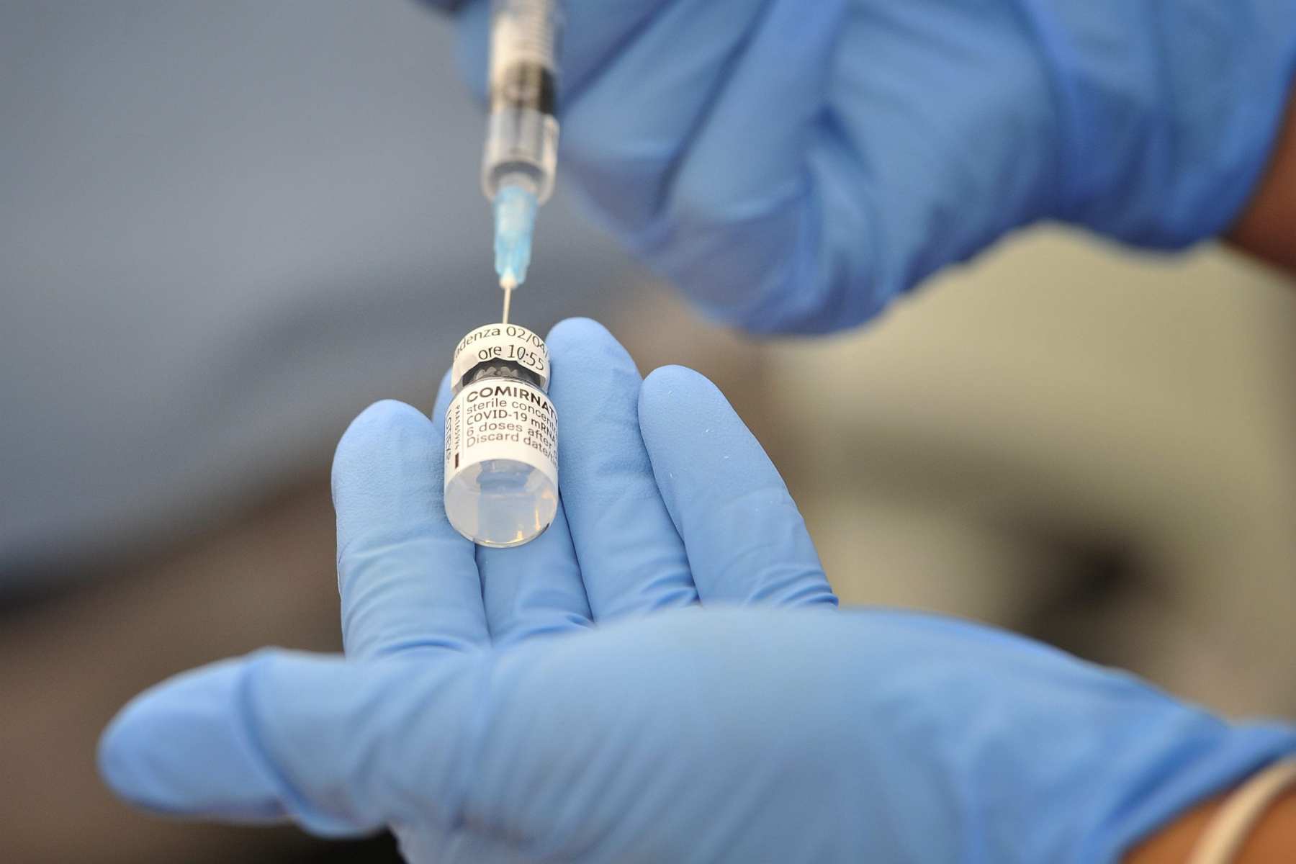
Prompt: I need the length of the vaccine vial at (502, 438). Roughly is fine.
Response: 3 cm

